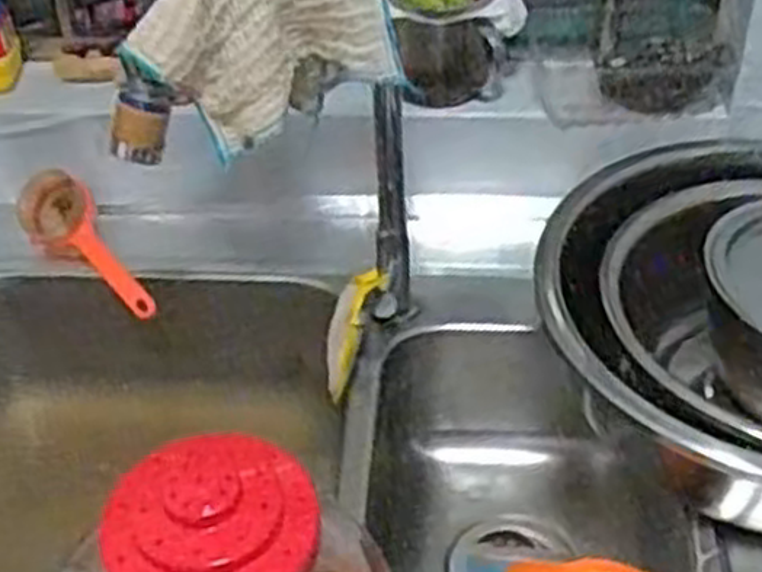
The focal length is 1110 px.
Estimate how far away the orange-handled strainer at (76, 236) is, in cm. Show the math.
Edges: (51, 169), (141, 320)
Actual span ≈ 17.0 cm
Span in pixels = √((141 - 51)² + (320 - 169)²) = 176 px
Distance = focal length × actual span / span in pixels = 1110 × 17.0 / 176 = 107.2 cm
